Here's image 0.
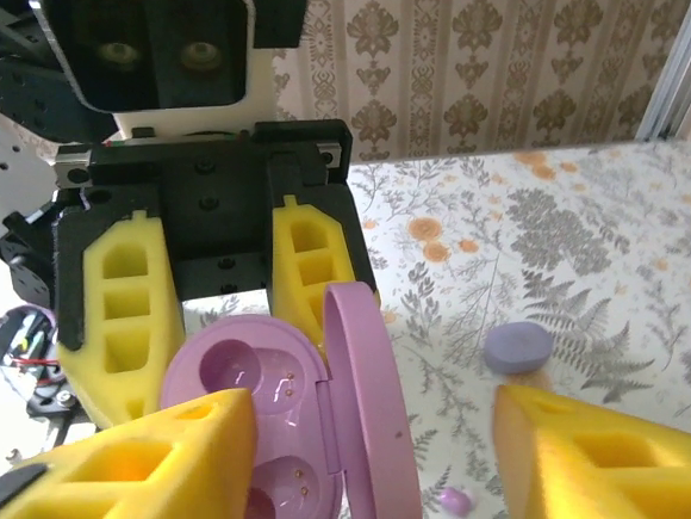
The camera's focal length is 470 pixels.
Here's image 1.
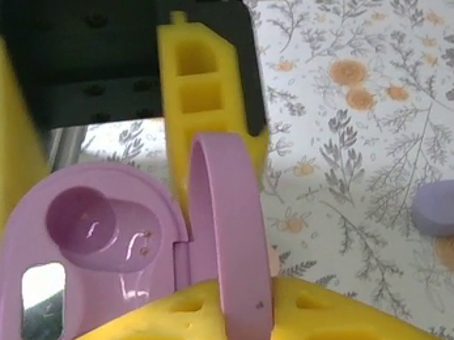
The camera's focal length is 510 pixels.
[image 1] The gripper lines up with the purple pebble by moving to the right.
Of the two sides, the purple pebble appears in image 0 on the right.
